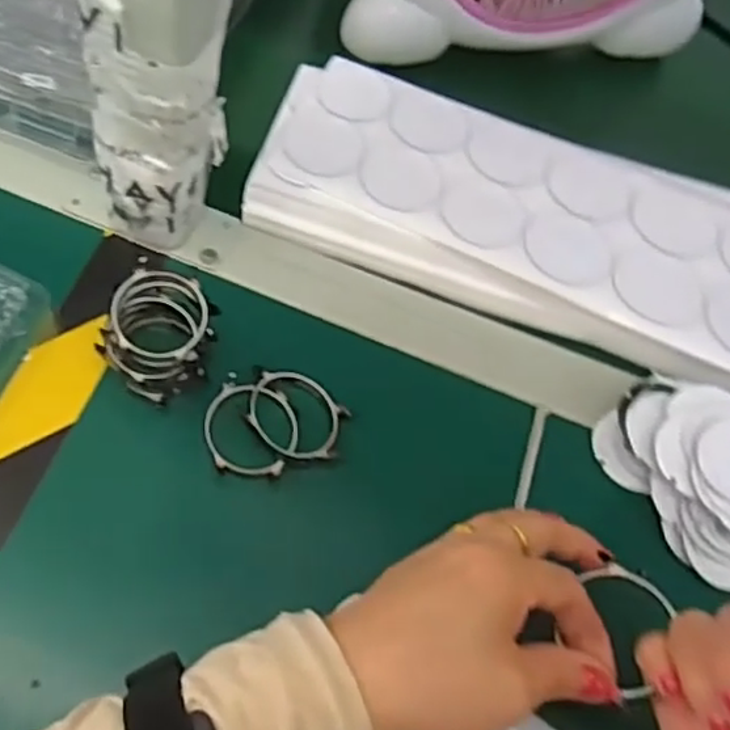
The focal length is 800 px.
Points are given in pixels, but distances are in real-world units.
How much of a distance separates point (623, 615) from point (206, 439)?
0.186 m

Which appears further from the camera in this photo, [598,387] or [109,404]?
[598,387]

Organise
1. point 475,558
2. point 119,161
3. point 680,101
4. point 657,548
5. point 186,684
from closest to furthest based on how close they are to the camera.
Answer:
point 186,684 → point 475,558 → point 119,161 → point 657,548 → point 680,101

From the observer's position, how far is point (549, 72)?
62.4 centimetres

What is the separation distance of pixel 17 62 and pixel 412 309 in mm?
253

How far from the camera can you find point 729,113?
61.1 cm

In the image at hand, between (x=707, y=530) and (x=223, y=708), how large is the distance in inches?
9.59

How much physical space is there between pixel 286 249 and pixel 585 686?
0.825 feet

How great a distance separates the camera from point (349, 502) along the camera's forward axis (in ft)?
1.258

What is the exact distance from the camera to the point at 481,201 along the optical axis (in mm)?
442

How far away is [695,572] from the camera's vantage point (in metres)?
0.414

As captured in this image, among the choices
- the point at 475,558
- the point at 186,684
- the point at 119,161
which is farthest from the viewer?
the point at 119,161

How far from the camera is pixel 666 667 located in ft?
1.066

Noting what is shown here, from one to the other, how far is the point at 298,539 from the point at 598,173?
25.8 centimetres

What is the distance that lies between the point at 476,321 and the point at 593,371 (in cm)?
6.3

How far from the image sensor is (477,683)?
298 millimetres

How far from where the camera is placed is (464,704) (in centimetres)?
29.4

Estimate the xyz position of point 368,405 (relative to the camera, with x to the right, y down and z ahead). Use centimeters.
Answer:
(0.0, 1.9, 41.0)

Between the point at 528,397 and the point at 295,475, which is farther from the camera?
the point at 528,397

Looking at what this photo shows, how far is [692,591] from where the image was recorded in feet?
1.366

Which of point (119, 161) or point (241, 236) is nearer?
point (119, 161)

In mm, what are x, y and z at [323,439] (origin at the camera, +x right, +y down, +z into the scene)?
(-22, 35, 396)

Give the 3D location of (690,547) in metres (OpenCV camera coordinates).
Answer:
(0.143, 0.080, 0.413)
